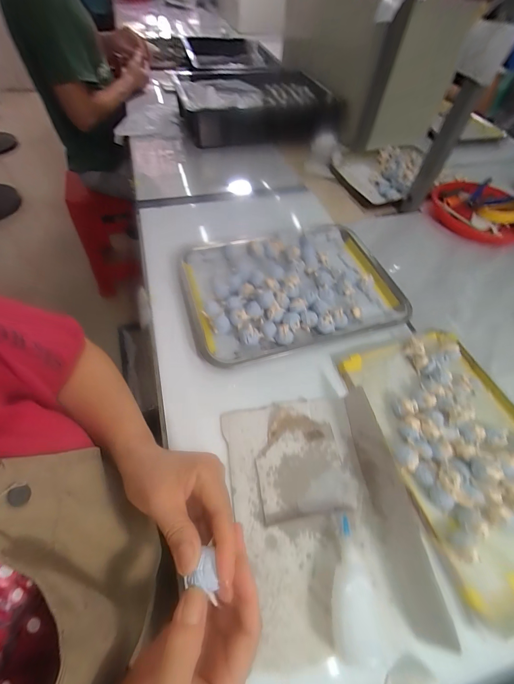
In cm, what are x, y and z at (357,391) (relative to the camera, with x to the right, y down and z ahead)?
(12.7, 6.3, 34.9)

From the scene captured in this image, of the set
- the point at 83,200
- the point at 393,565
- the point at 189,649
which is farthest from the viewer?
the point at 83,200

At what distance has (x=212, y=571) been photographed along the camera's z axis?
0.617 ft

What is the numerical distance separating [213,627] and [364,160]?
964 mm

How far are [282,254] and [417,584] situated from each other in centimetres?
47.7

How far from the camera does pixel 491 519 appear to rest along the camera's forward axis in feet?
0.98

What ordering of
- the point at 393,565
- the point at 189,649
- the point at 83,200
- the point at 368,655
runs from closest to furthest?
the point at 189,649 < the point at 368,655 < the point at 393,565 < the point at 83,200

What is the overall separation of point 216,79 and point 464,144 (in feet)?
2.72

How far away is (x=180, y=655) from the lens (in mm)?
161

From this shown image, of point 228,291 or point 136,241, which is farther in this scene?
point 136,241

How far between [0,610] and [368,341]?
45.6 centimetres

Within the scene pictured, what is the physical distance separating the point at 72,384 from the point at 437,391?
0.46 m

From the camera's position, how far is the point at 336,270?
0.51 metres

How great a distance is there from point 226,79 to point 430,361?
3.513 feet

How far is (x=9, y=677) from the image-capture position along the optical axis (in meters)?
0.16

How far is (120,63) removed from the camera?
102.7 cm

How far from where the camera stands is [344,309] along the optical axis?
17.77 inches

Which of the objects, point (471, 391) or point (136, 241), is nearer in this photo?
point (471, 391)

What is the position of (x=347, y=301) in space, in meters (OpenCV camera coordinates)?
(0.158, -0.072, 0.483)

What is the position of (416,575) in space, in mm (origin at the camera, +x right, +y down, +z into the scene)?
(148, 217, 255)

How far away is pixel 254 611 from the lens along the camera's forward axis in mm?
184

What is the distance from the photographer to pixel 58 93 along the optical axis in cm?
83.1

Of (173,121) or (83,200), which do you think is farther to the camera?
(83,200)
